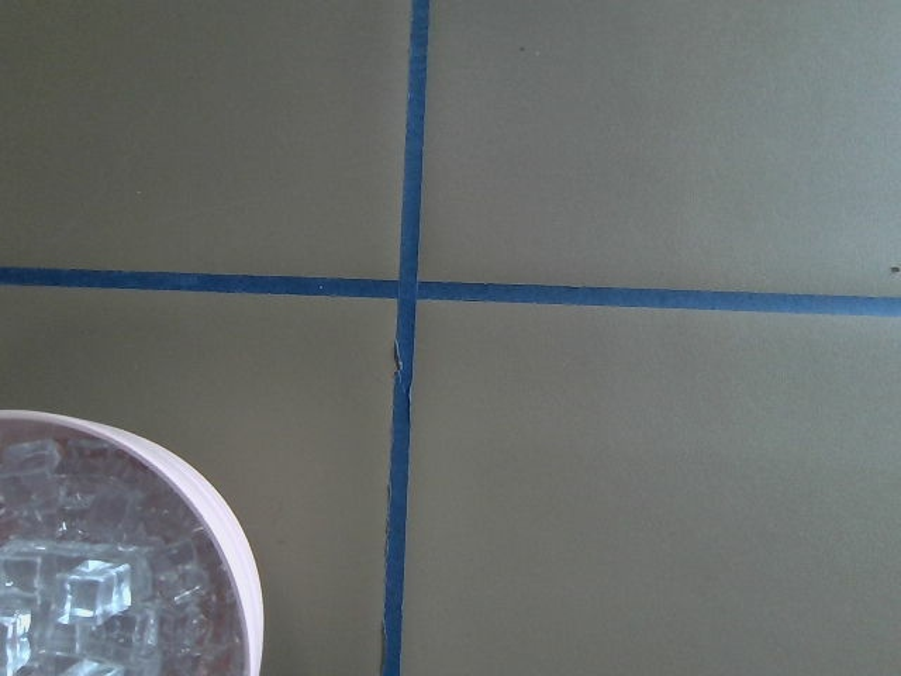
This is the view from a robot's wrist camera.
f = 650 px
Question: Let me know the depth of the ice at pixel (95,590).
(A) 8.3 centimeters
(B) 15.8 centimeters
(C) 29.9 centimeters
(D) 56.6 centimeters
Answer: C

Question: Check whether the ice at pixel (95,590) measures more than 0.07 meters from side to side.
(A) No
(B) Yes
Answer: A

